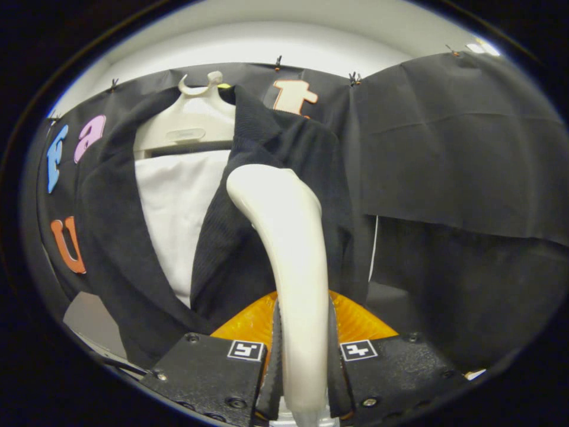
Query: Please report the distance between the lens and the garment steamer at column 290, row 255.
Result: 112 mm.
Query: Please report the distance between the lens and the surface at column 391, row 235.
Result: 709 mm.
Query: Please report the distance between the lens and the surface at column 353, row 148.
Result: 754 mm.
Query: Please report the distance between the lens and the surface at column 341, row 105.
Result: 716 mm.
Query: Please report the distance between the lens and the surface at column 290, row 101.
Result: 643 mm.
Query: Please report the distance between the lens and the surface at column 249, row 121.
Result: 181 mm.
